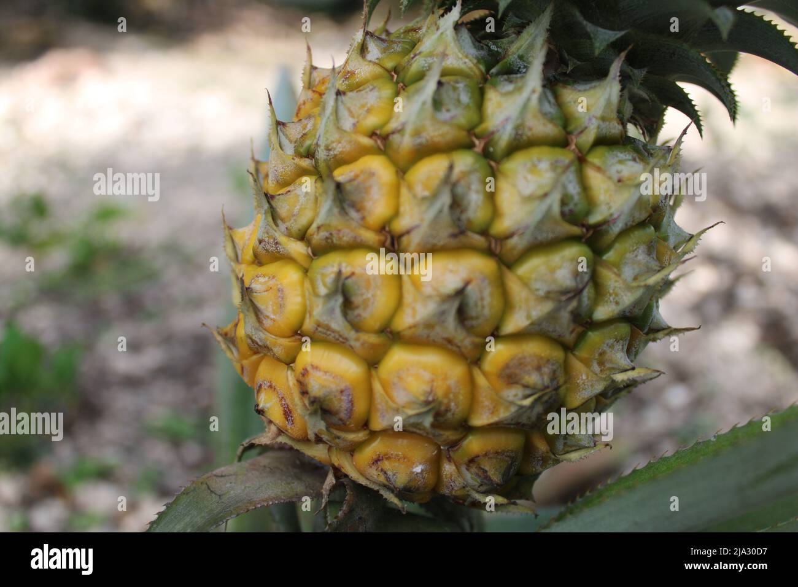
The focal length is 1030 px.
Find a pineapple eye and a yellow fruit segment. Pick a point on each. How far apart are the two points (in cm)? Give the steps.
Pineapple eye: pixel (334, 385), depth ≈ 26.6 cm
Yellow fruit segment: pixel (426, 384), depth ≈ 26.2 cm
Offset in the image plane ≈ 2.4 cm
Depth offset = 26.6 − 26.2 = 0.4 cm
Total distance = √(offset in the image plane² + depth offset²) = √(2.4² + 0.4²) = 2.4 cm
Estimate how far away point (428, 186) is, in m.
0.264
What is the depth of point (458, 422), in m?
0.267
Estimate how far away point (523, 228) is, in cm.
26.2
